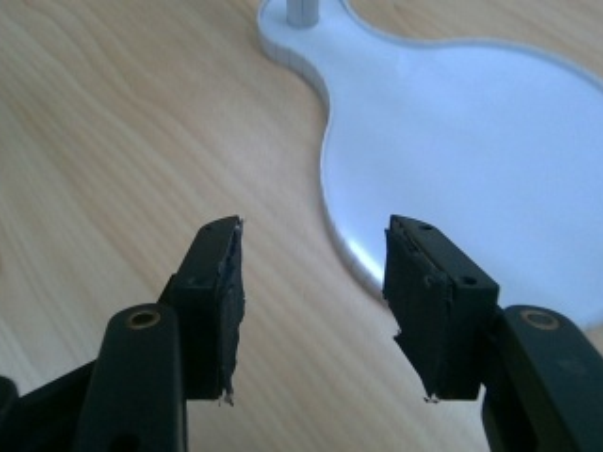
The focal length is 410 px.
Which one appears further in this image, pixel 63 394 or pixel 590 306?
pixel 590 306

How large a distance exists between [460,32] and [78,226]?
0.858 ft

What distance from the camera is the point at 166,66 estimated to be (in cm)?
26.3

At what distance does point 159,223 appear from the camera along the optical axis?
0.222m

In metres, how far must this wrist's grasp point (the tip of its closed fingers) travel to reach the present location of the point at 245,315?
0.102

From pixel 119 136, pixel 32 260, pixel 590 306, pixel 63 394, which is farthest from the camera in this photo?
pixel 119 136

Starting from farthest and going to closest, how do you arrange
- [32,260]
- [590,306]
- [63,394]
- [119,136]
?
[119,136], [32,260], [590,306], [63,394]

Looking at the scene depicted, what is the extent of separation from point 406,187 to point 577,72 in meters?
0.121

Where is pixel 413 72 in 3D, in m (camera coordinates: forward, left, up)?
(0.240, -0.065, 0.089)

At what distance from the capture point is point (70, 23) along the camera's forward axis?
0.926 ft

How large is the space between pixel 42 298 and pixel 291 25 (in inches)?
8.48

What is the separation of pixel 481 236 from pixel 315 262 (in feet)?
0.265

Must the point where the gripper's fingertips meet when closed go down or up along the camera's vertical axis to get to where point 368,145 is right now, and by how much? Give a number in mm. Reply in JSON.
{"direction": "up", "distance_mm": 49}

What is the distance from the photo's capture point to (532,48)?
0.239 m

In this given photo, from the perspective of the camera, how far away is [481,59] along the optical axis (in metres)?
0.241

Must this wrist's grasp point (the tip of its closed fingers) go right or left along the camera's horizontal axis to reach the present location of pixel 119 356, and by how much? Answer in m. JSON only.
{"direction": "left", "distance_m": 0.030}

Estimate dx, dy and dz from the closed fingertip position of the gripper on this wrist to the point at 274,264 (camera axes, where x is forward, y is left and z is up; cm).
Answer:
(9.8, 1.7, -1.3)

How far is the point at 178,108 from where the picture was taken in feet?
0.820

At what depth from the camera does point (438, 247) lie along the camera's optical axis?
0.285 ft

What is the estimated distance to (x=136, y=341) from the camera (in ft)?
0.206

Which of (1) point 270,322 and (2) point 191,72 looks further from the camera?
(2) point 191,72

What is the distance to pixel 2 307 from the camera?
20.8 centimetres

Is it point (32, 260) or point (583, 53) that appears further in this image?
point (583, 53)

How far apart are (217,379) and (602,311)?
183 millimetres

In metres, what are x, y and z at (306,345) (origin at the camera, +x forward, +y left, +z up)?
(0.196, -0.002, -0.057)

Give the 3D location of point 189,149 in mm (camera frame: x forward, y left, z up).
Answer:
(238, 66, 45)

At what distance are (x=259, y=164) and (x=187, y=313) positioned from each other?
16.8 cm
